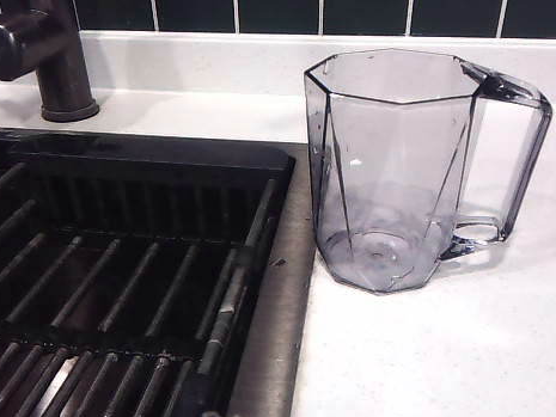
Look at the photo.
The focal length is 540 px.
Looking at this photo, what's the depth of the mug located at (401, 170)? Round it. Somewhere near 23 centimeters.
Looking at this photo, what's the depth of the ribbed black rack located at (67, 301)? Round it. Somewhere near 36 centimeters.
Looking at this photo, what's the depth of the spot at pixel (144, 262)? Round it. Somewhere near 40 centimeters.
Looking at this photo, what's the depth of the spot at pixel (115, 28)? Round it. Somewhere near 53 centimeters.
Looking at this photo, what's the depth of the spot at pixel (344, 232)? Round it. Somewhere near 26 centimeters.
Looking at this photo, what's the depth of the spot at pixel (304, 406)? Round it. Somewhere near 21 centimeters.
